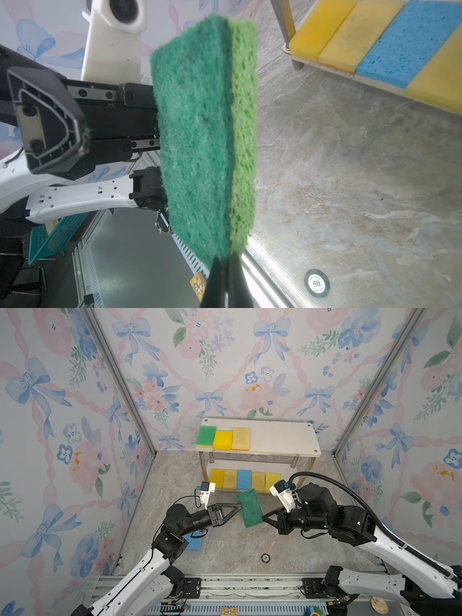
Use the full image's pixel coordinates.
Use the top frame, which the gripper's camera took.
### How wide must the gripper open to fit around the small round black-and-white chip located at <316, 283>?
Something like 4.0 cm.

### Give the depth of the small round black-and-white chip located at <316, 283> relative to the camera.
31.0 cm.

